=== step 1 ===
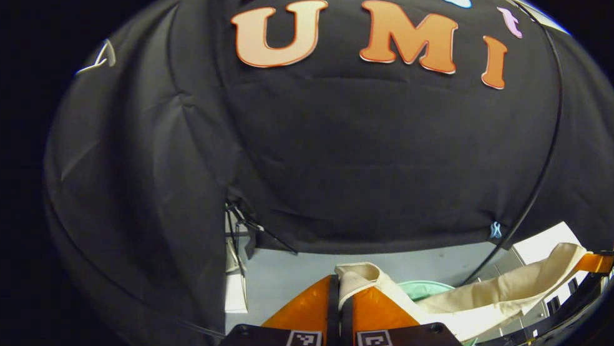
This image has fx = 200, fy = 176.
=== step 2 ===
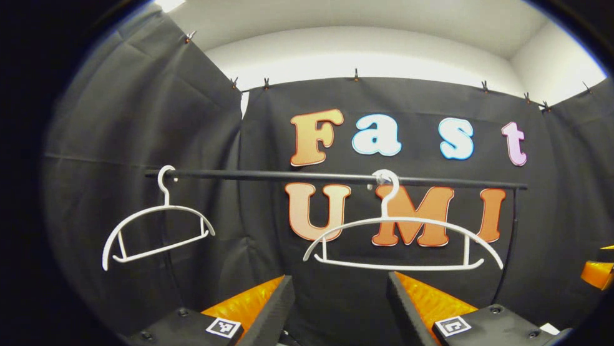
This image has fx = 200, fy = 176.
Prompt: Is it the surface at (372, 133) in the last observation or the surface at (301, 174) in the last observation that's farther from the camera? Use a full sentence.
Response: In terms of distance to the camera, between the surface at (372, 133) in the last observation and the surface at (301, 174) in the last observation the larger belongs to the surface at (372, 133) in the last observation.

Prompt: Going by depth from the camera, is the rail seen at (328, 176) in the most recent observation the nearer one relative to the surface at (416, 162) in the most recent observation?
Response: Yes

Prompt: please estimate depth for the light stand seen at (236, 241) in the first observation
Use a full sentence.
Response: The distance between the lens and the light stand seen at (236, 241) in the first observation is 880mm.

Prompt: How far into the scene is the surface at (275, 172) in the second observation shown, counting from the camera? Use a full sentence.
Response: The camera is separated from the surface at (275, 172) in the second observation shown by 340mm.

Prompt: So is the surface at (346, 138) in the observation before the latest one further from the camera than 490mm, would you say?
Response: Yes

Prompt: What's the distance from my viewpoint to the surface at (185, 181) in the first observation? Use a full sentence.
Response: The distance from the camera to the surface at (185, 181) in the first observation is 616mm.

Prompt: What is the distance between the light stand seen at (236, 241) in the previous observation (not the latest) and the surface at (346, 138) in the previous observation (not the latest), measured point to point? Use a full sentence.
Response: The real-world distance between the light stand seen at (236, 241) in the previous observation (not the latest) and the surface at (346, 138) in the previous observation (not the latest) is approximately 725mm.

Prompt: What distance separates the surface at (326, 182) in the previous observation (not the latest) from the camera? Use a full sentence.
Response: From the lens, the surface at (326, 182) in the previous observation (not the latest) is about 839mm away.

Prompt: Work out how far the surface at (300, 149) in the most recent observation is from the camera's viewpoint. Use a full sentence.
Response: The surface at (300, 149) in the most recent observation has a depth from the camera of 1020mm.

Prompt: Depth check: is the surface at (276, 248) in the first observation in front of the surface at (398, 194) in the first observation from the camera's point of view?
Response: No

